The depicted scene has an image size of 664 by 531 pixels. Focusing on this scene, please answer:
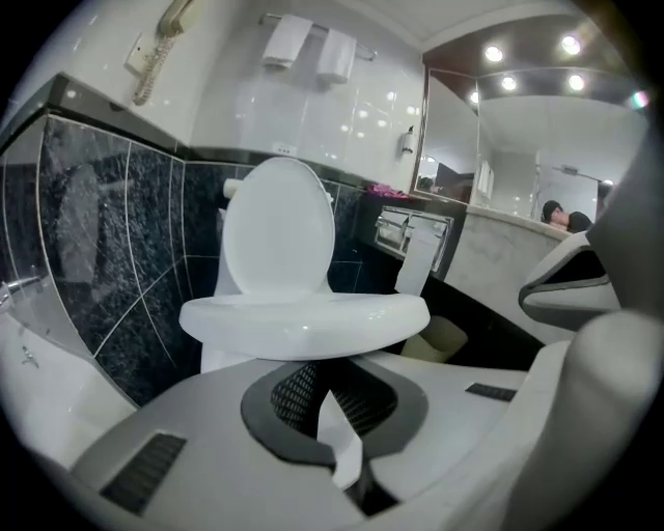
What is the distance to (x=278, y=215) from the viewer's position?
469mm

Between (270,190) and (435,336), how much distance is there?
3.311ft

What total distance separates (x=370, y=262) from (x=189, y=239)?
984 millimetres

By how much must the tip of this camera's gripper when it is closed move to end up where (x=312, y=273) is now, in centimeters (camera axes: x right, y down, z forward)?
(-6.5, -1.8, 42.8)

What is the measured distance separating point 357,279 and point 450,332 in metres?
0.609

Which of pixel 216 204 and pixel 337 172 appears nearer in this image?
pixel 216 204

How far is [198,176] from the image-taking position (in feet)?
1.578

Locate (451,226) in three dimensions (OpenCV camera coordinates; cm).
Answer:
(34.8, -10.4, 37.3)

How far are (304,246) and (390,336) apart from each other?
45.9 centimetres

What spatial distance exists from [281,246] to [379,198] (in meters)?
0.471

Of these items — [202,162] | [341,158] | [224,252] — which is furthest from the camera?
[341,158]

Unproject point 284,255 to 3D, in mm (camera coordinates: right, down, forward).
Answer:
(-143, -24, 494)

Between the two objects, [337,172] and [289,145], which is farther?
[337,172]

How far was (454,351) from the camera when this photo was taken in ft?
1.704

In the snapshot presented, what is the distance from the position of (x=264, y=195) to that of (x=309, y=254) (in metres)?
0.240

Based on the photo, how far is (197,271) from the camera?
0.616m

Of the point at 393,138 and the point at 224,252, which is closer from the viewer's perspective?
the point at 224,252

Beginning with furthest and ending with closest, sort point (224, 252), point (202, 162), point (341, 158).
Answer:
point (341, 158) → point (202, 162) → point (224, 252)

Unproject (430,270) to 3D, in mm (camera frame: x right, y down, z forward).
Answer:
(312, 22, 436)

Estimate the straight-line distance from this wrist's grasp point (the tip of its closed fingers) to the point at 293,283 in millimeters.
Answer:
423

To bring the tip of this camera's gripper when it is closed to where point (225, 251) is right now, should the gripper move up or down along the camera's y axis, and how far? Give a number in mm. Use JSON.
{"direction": "up", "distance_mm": 87}

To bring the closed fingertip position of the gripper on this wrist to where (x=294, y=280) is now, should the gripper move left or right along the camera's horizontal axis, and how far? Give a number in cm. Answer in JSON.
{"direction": "left", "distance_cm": 12.5}

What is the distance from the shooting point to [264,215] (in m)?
0.450

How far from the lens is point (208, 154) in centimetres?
46.0

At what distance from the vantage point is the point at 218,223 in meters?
0.584

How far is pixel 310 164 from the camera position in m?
0.633

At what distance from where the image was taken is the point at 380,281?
3.531 feet
